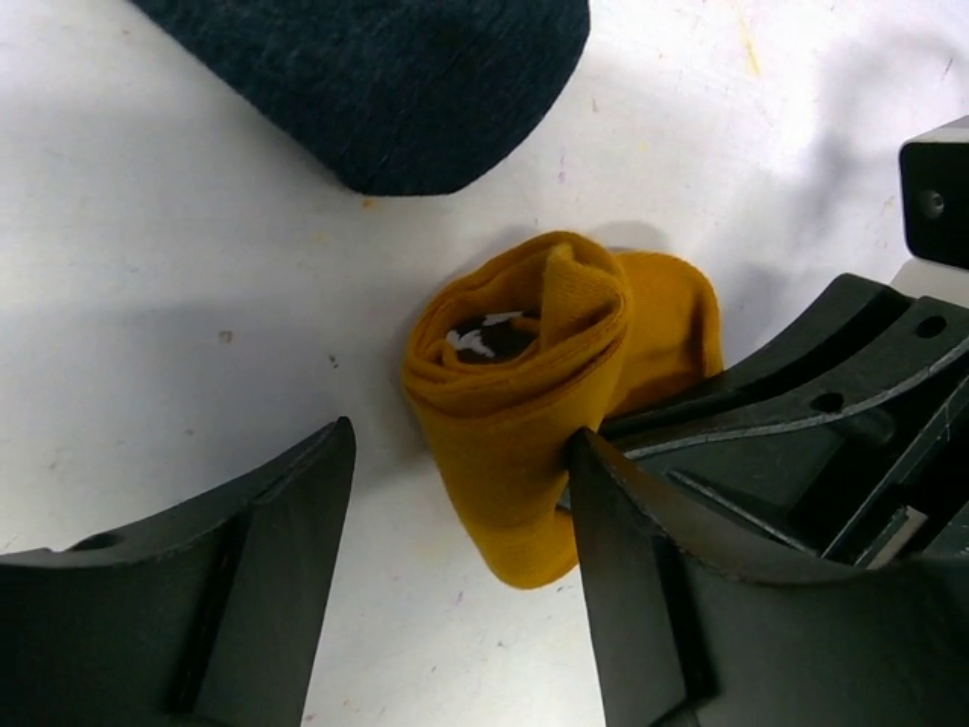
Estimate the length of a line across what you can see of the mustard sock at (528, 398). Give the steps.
Actual size: about 8.8 cm
Edge pixels: (451, 502), (639, 251)
Size in pixels = sqrt((639 - 451)^2 + (502 - 251)^2) = 314 px
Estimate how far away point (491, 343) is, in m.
0.157
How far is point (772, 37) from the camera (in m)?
0.194
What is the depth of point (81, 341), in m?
0.112
